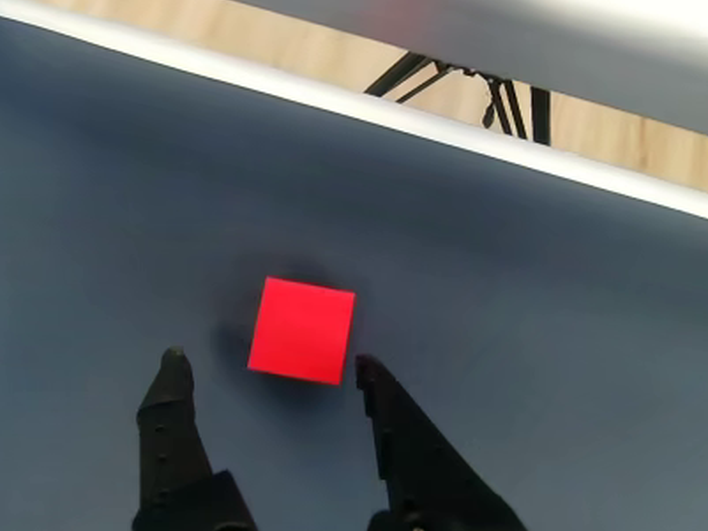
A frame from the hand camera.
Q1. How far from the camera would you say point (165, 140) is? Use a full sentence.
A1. The z-distance from the camera to point (165, 140) is 162mm.

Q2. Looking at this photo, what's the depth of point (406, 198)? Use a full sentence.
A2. Looking through the camera, point (406, 198) is about 168mm away.

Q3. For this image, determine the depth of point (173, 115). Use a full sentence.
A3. Point (173, 115) sits 164mm from the camera.

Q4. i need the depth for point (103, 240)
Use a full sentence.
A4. The distance from the camera to point (103, 240) is 158mm.

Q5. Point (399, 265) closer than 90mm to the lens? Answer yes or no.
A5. no

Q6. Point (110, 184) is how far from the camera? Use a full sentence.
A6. The depth of point (110, 184) is 160mm.

